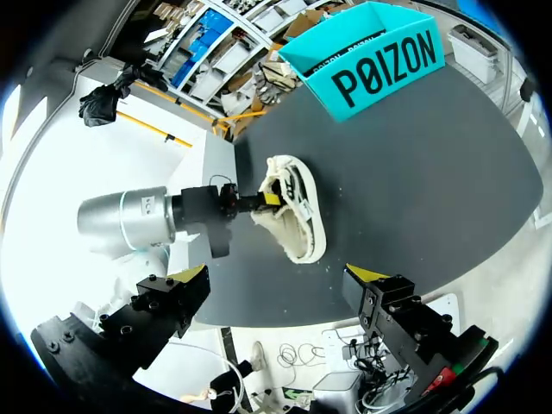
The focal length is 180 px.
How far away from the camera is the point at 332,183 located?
1.233 feet

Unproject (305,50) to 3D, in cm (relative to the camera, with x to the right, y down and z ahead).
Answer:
(9.1, -49.6, 42.3)

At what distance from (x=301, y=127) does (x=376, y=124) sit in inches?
8.62

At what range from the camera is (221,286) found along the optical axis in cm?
52.6

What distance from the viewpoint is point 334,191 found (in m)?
0.369

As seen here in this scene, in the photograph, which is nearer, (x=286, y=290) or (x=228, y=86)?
(x=286, y=290)

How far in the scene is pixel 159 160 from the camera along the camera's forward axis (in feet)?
5.308

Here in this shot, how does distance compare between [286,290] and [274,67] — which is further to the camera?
[274,67]

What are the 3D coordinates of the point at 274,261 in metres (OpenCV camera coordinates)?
(-0.006, 0.135, 0.418)

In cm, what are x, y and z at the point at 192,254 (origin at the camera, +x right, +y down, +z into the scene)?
(-36.5, 21.3, 70.9)

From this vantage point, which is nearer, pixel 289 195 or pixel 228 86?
pixel 289 195

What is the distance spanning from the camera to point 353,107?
1.169 ft

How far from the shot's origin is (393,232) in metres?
0.266

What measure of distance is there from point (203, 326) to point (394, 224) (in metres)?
1.366

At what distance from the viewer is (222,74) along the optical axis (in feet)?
5.859

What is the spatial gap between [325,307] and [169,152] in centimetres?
208.2

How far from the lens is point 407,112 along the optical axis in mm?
285

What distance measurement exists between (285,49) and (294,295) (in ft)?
2.257

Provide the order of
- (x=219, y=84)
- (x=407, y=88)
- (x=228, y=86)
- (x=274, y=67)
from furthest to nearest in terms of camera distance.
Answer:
(x=228, y=86) > (x=219, y=84) > (x=274, y=67) > (x=407, y=88)

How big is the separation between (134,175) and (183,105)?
0.954 meters

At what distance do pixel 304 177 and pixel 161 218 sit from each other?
271 millimetres

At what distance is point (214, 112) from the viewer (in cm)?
221.0

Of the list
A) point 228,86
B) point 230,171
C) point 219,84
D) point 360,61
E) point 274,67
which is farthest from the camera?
point 228,86
